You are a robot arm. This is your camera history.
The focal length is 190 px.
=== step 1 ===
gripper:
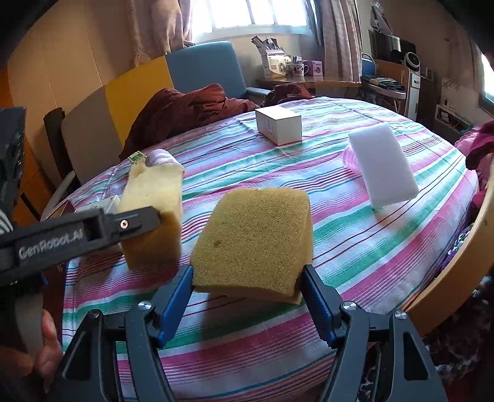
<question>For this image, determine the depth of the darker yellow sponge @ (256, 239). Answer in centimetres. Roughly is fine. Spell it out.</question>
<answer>eleven centimetres</answer>
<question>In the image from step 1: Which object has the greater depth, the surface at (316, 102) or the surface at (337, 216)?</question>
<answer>the surface at (316, 102)</answer>
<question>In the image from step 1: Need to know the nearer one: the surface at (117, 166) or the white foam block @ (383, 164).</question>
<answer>the white foam block @ (383, 164)</answer>
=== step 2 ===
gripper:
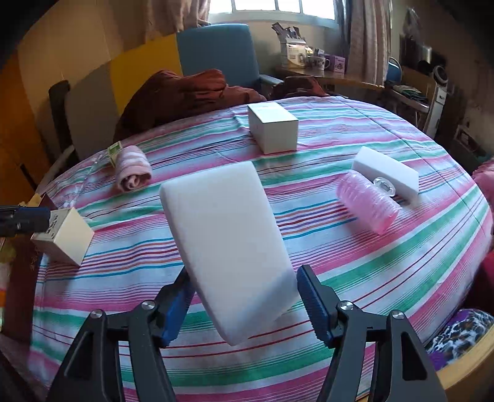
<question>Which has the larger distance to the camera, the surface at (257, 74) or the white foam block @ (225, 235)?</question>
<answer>the surface at (257, 74)</answer>
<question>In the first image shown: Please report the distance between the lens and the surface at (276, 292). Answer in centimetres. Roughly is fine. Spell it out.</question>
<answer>nine centimetres</answer>
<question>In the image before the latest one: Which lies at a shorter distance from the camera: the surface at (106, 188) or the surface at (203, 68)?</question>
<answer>the surface at (106, 188)</answer>
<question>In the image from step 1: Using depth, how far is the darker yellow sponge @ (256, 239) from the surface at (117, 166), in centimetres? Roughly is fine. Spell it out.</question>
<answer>fifty-one centimetres</answer>
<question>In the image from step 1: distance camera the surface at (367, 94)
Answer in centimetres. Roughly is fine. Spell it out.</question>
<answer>one hundred eleven centimetres</answer>
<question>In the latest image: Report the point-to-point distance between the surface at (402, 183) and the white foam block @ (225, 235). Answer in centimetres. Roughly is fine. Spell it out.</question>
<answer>twenty-two centimetres</answer>
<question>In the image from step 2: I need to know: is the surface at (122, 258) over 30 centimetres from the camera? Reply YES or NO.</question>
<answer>NO</answer>
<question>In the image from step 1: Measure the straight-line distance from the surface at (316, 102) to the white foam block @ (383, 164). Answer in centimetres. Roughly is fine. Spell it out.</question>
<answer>forty-six centimetres</answer>
